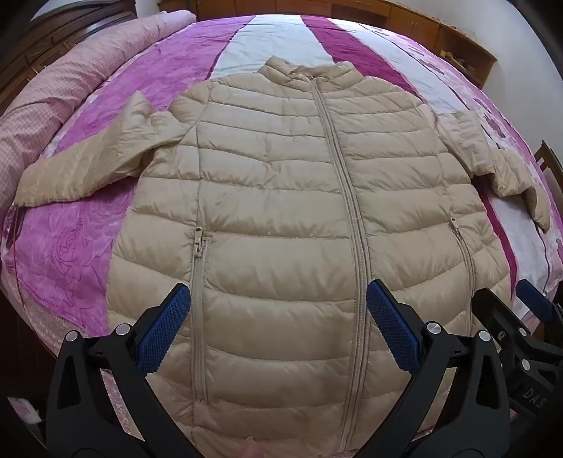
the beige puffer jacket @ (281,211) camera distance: 0.17m
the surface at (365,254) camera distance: 0.16m
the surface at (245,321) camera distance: 0.14m
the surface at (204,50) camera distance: 0.45m
